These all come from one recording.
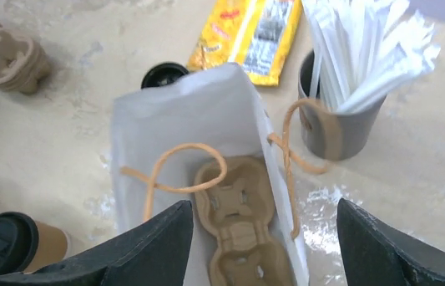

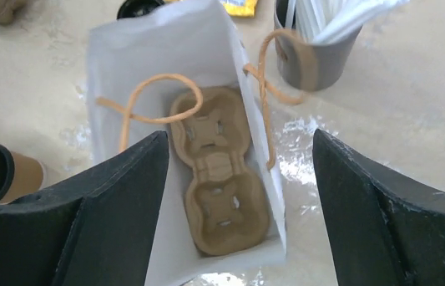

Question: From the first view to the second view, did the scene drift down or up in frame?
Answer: Up.

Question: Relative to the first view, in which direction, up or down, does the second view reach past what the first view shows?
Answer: Down.

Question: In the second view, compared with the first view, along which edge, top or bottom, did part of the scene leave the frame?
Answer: Top.

